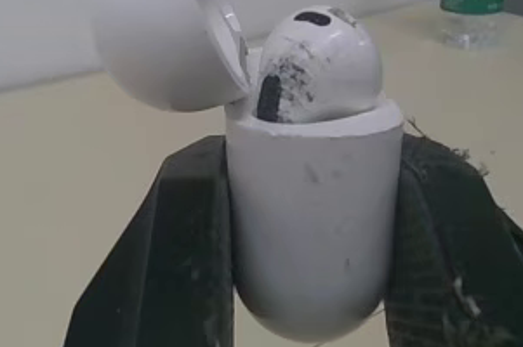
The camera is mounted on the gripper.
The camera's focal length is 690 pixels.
To fit around the earbud seen at column 322, row 63, the fingers should spread 1.4 centimeters.
The lid seen at column 171, row 47 lies at roughly 7.2 centimeters from the camera.
Going straight from the earbud seen at column 322, row 63 to the lid seen at column 171, row 47 covers 1.7 centimeters.
